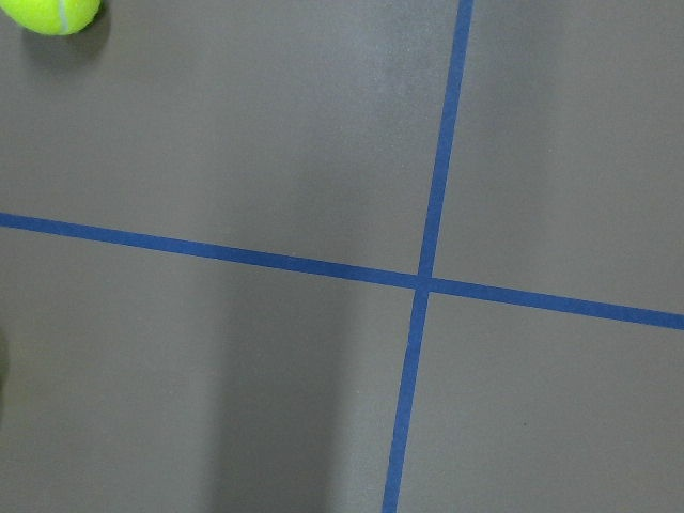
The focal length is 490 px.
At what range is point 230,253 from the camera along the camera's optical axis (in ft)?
1.174

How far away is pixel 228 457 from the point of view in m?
0.353

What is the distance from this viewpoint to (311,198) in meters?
0.354

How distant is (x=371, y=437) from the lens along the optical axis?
1.133 feet

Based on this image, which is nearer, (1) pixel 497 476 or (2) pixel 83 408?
(1) pixel 497 476

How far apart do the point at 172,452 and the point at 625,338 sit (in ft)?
1.074

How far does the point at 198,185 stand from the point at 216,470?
206 millimetres

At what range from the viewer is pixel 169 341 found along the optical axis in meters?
0.359

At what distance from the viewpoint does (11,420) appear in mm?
366

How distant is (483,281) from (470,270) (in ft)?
0.038

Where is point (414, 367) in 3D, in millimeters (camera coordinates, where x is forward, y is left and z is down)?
(345, -50, 79)

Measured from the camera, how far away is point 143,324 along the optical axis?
1.184 ft

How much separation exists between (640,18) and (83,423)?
1.611 feet

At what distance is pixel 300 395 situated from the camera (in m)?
0.350

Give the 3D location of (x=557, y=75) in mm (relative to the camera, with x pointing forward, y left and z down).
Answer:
(343, -150, -125)

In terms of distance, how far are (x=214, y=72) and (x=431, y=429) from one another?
0.300 m

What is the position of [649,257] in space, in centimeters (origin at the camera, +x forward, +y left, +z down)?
(33.5, -20.9, 0.2)

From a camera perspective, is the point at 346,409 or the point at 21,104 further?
the point at 21,104

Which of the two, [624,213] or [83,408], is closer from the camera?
[624,213]

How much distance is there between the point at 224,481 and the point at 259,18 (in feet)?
1.104

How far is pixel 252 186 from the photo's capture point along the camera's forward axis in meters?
0.358
